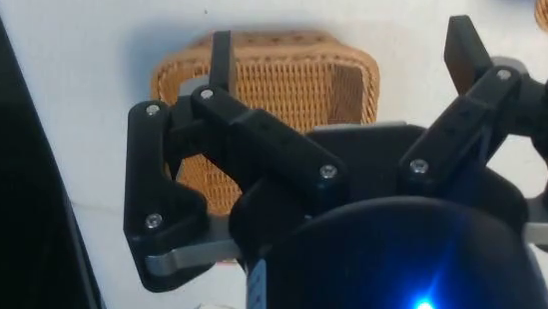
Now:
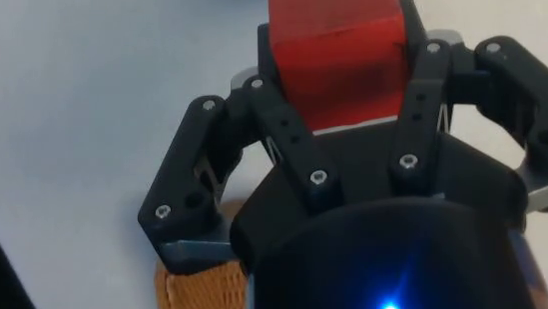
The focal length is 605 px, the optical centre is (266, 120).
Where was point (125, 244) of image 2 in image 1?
[125, 75]
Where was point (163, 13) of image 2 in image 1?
out of view
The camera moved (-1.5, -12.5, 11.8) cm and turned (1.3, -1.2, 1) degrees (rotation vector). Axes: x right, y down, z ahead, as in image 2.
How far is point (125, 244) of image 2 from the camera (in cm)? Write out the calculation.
Same point in image 1: (125, 75)
Lens distortion: small
Corrected for the turn = (125, 75) rotated by (-1.3, 1.2, -1) degrees = (138, 91)
Shift in y = 91 - 244 = -153 px
Pixels from centre = 91 - 120 = -29 px
Depth = (focal length * move down - pixels from centre * move ahead) / shift = (605 * (-12.5) - (-29) * 11.8) / (-153) = (-7562.5 - (-342.2)) / (-153) = -7220.3 / (-153) = 47.2 cm
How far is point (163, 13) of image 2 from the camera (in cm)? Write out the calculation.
Same point in image 1: out of view, so can't triangulate
Depth ≈ 33.4 cm
